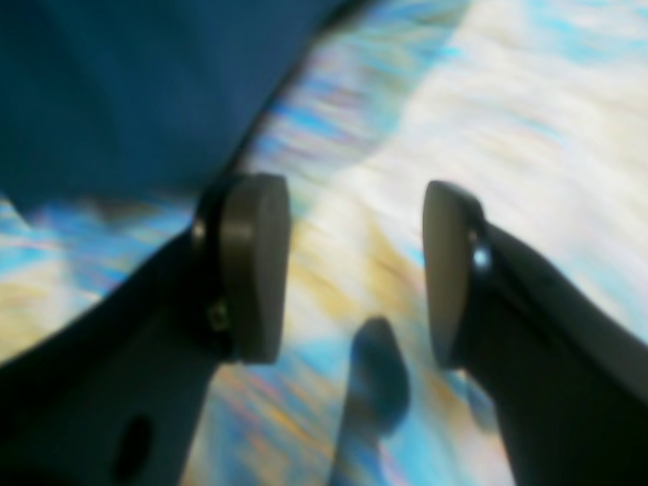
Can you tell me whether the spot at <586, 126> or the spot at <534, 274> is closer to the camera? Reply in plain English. Should be the spot at <534, 274>.
